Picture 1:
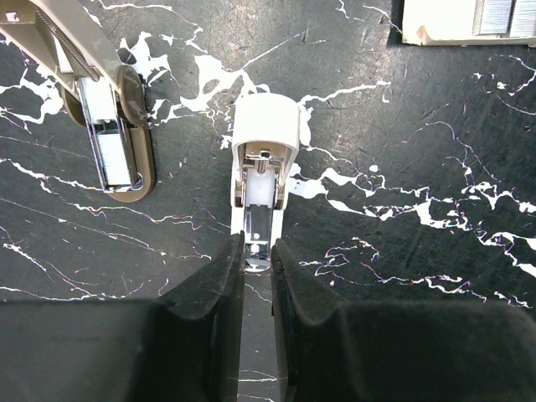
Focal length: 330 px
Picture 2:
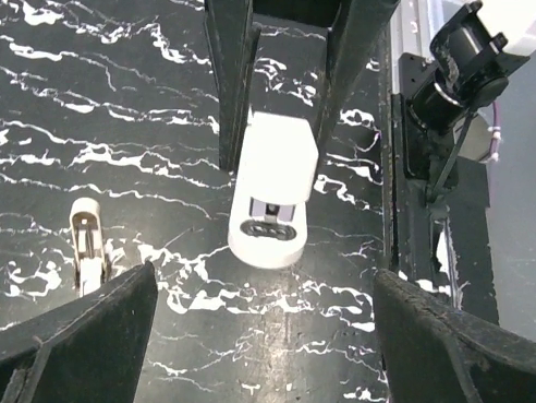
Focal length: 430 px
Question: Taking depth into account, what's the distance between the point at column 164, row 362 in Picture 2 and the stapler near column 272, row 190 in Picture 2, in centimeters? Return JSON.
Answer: {"answer_cm": 27.9}

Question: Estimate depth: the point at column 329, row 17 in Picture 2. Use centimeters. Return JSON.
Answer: {"answer_cm": 19.8}

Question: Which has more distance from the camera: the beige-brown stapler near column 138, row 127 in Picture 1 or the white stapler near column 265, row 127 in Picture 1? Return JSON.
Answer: {"answer": "beige-brown stapler"}

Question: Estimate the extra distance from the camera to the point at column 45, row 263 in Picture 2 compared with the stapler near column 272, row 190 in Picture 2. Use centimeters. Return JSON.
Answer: {"answer_cm": 23.7}

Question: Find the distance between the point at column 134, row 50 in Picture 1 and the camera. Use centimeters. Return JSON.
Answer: {"answer_cm": 15.7}

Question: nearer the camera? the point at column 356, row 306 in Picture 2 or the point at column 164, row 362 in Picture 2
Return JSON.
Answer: {"answer": "point at column 164, row 362 in Picture 2"}

